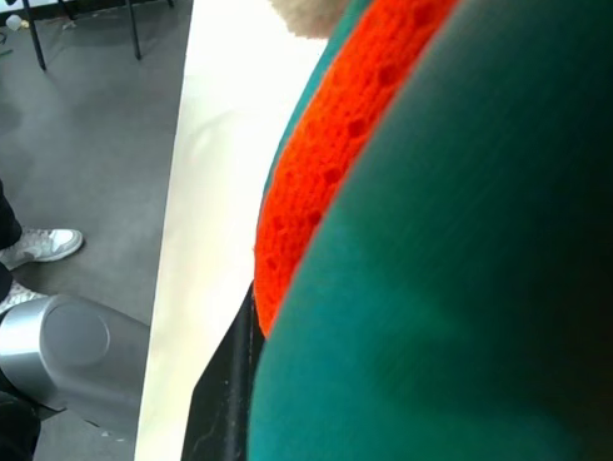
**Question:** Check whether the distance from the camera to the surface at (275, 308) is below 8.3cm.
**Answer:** Yes

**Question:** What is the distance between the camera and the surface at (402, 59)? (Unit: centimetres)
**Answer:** Approx. 5.0cm

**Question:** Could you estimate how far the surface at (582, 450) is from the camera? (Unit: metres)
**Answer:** Approx. 0.063m

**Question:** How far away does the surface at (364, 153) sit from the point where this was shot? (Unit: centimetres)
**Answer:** Approx. 5.3cm

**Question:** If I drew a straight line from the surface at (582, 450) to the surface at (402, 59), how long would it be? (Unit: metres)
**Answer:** Approx. 0.052m

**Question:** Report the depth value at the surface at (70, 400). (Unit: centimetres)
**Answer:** Approx. 32.9cm

